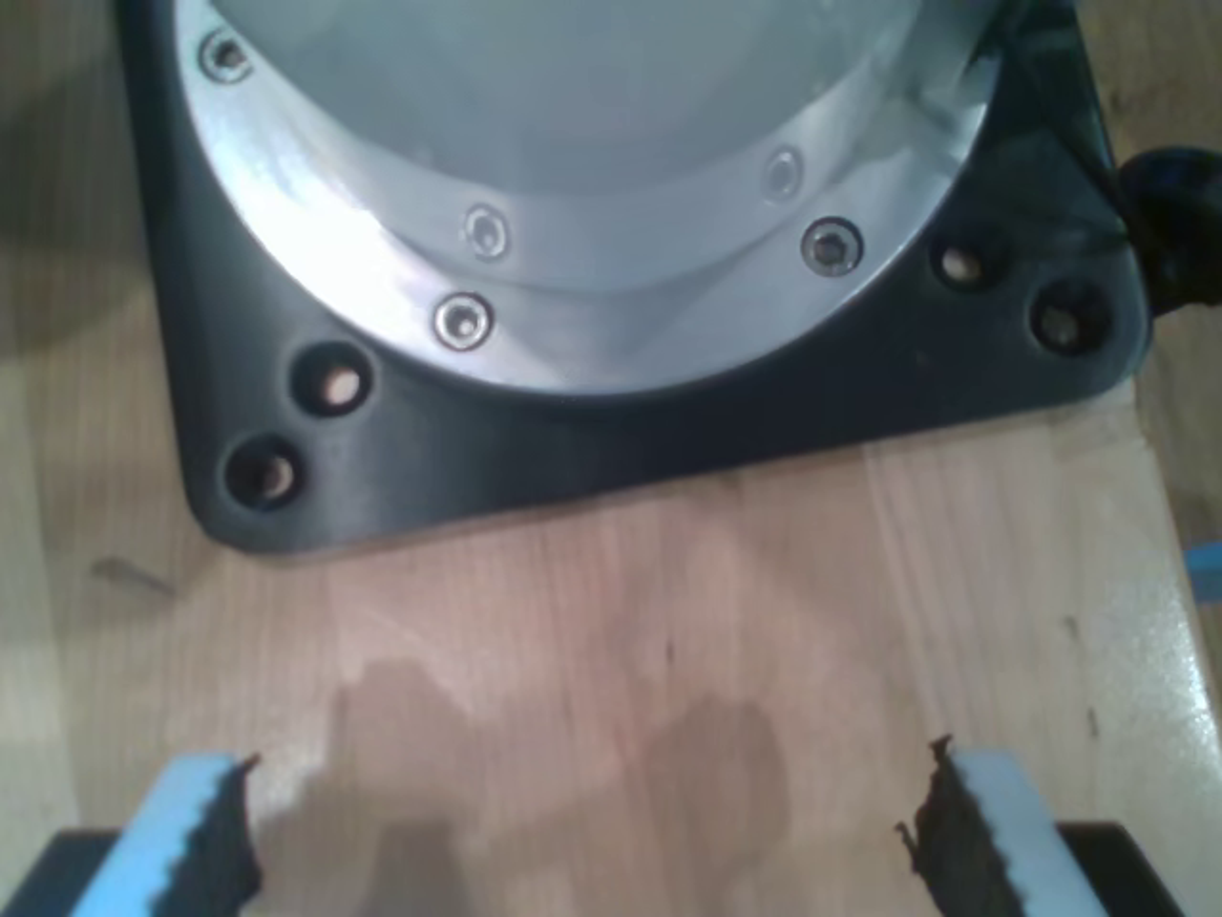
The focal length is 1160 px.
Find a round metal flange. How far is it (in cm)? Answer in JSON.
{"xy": [642, 319], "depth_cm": 14.9}
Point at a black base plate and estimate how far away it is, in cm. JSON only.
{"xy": [923, 354], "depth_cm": 17.3}
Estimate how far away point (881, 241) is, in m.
0.159
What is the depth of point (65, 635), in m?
0.180
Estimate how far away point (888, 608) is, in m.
0.175
